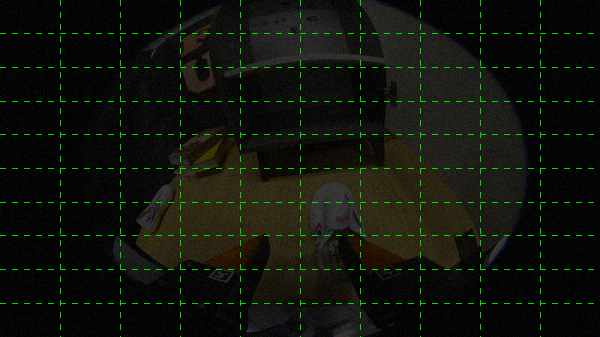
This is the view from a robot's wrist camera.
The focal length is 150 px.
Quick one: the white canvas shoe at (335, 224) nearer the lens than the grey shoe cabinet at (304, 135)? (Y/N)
Y

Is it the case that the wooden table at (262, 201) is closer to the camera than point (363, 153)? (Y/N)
Y

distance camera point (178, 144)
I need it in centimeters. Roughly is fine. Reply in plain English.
The range from the camera to point (178, 144) is 73 cm.

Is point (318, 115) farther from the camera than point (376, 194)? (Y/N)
Y

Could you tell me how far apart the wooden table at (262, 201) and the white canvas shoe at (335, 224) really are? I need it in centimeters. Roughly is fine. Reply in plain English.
The distance separating the wooden table at (262, 201) and the white canvas shoe at (335, 224) is roughly 22 cm.

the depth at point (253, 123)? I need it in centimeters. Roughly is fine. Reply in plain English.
The z-distance from the camera to point (253, 123) is 40 cm.

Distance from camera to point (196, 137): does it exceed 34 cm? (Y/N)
Y

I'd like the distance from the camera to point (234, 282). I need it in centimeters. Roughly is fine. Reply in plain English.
Point (234, 282) has a depth from the camera of 6 cm.

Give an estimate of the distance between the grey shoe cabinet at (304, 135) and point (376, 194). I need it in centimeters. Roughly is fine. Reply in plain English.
The estimated distance from point (376, 194) to the grey shoe cabinet at (304, 135) is 23 cm.

